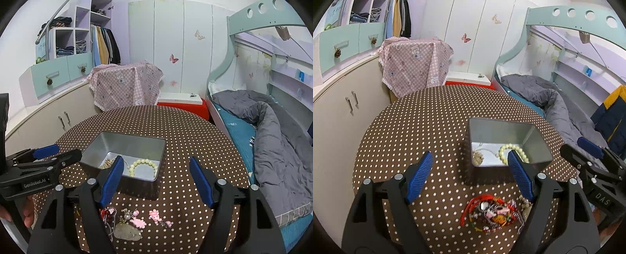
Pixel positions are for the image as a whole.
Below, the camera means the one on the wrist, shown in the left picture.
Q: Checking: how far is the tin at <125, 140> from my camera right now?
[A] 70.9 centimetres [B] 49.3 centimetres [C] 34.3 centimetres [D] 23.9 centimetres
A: [D]
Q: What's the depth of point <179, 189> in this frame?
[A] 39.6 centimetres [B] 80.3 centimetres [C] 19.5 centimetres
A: [C]
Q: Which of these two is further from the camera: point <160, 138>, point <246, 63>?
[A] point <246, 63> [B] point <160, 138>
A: [A]
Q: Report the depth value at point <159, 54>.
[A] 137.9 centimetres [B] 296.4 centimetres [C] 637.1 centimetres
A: [A]
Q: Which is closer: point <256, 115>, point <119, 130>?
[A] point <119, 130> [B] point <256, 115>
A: [A]
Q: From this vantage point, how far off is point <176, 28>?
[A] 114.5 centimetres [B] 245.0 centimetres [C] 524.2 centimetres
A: [A]
